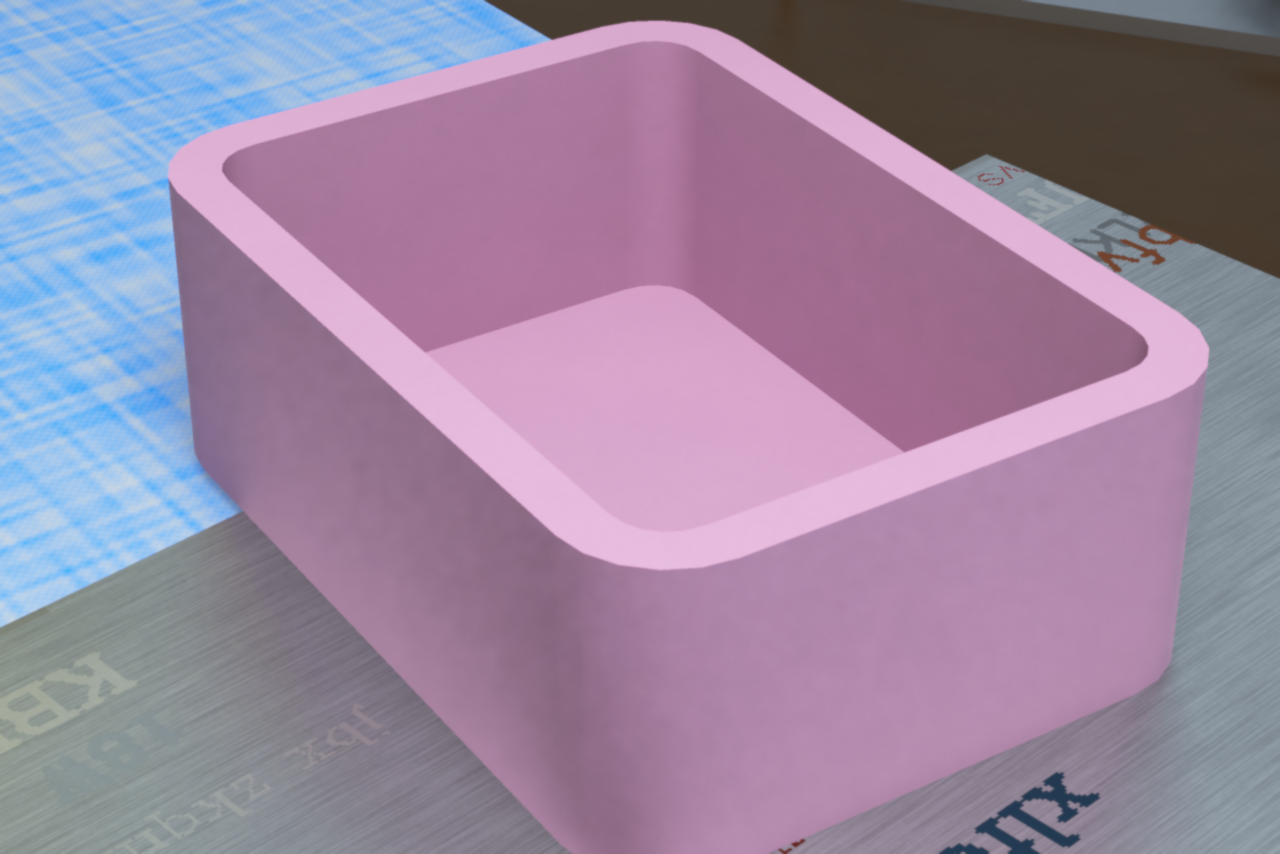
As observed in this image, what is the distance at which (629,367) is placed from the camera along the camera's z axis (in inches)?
18.41

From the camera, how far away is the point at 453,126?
45.4 centimetres

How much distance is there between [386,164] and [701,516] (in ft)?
0.248

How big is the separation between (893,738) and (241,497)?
0.116 meters

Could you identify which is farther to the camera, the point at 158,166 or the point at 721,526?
the point at 158,166

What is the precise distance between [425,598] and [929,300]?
0.093 meters

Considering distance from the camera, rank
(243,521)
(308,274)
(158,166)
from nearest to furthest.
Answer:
1. (308,274)
2. (243,521)
3. (158,166)

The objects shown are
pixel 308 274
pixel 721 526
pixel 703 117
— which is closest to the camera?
pixel 721 526

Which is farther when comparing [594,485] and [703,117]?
[703,117]

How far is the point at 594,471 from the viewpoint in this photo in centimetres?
44.1

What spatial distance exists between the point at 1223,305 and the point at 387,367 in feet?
0.571

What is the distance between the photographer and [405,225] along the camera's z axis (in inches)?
18.01

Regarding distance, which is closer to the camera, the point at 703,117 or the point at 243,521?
the point at 243,521

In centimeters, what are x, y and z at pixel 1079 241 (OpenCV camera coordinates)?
(7.8, -3.3, 51.1)

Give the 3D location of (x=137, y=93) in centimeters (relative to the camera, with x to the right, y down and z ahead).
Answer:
(-9.9, -6.6, 56.7)

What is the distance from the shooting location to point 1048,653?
1.259ft

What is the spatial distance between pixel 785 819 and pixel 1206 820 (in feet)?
0.183

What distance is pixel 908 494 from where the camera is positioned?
1.161 feet

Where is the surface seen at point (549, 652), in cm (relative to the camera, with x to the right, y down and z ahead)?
(-1.1, 2.8, 35.7)

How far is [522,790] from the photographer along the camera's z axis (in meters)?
0.377

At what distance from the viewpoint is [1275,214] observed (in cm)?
190.4

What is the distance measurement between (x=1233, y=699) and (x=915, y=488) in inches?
2.81

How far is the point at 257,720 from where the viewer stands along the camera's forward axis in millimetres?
394
